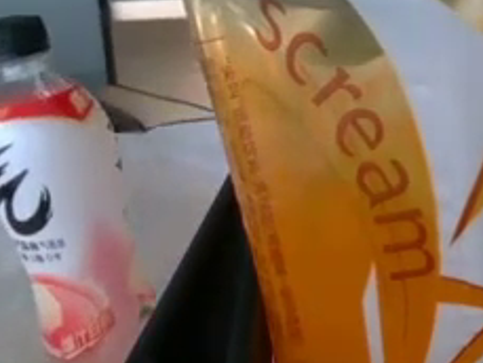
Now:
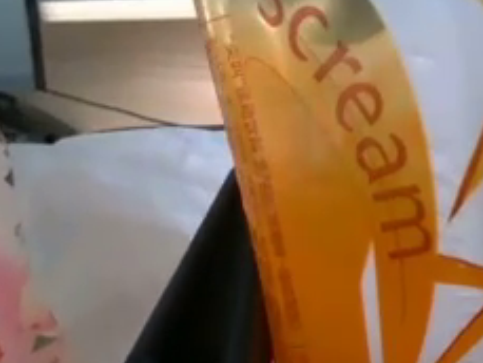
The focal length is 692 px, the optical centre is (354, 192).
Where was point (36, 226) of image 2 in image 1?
[135, 208]
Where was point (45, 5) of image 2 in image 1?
[115, 5]
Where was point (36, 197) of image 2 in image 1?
[134, 182]
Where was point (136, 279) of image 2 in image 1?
hidden
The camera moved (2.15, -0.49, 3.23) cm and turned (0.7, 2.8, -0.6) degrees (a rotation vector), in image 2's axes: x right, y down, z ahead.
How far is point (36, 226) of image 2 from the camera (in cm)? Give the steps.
In image 1: (135, 208)
Lens distortion: small
Without the rotation = (135, 208) rotated by (-0.7, -2.8, 0.6) degrees = (97, 214)
Disparity in x = 97 - 36 = 61 px
Pixels from centre = 97 - 354 = -257 px
Depth = (focal length * move right - pixels from centre * move ahead) / disparity = (692 * 2.15 - (-257) * 3.23) / 61 = (1487.8 - (-830.11)) / 61 = 2317.91 / 61 = 38.0 cm
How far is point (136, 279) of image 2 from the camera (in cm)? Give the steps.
In image 1: hidden, so can't triangulate
Depth by eye ~ 43.8 cm
